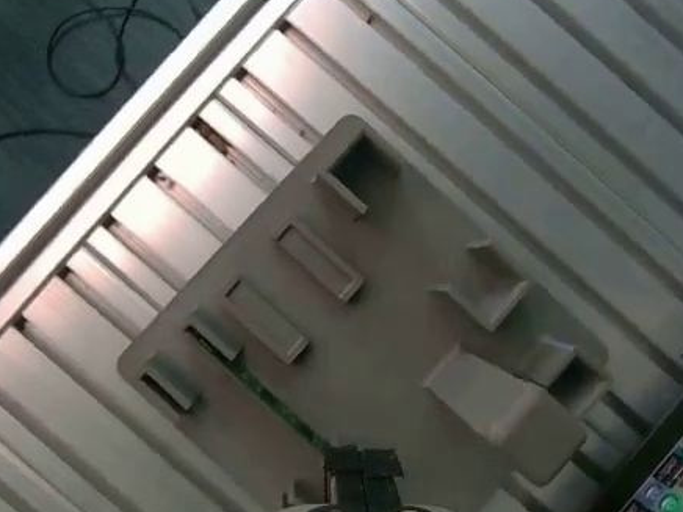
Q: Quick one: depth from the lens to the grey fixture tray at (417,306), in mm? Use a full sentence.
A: The grey fixture tray at (417,306) has a depth from the camera of 369 mm.
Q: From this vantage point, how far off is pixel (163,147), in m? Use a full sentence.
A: The depth of pixel (163,147) is 0.370 m.
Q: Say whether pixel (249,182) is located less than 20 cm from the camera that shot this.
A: No
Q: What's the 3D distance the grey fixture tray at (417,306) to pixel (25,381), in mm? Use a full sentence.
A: Taking depth into account, the grey fixture tray at (417,306) and pixel (25,381) are 236 mm apart.
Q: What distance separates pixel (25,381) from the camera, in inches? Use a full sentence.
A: Pixel (25,381) sits 14.2 in from the camera.
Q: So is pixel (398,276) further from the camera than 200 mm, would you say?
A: Yes
